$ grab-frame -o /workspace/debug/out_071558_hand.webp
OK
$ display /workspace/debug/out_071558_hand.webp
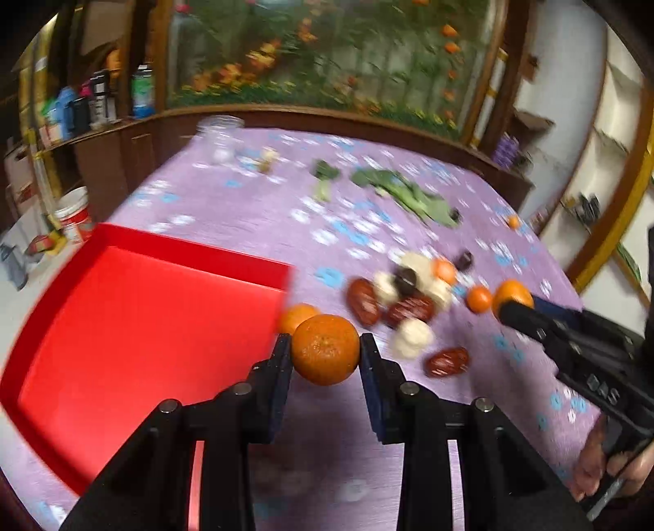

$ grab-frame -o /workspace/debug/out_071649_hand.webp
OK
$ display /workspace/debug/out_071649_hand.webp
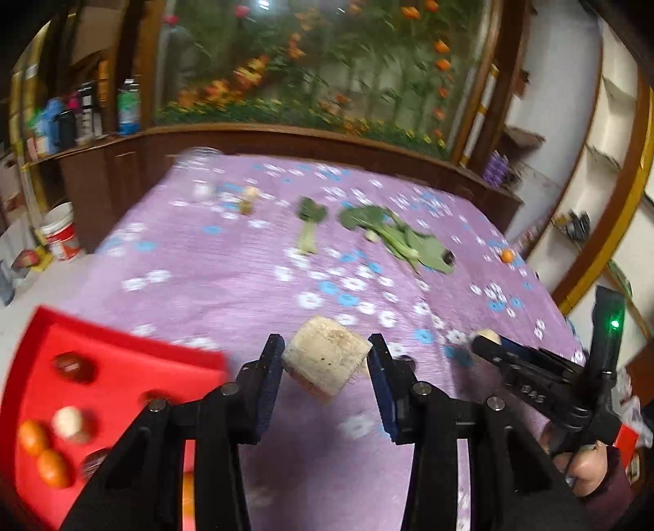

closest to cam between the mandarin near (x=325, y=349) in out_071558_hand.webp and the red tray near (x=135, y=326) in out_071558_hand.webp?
The nearer one is the mandarin.

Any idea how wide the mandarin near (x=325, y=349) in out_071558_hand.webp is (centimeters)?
3.1 cm, roughly.

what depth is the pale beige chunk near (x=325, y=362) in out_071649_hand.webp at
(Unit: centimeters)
Approximately 9.8 cm.

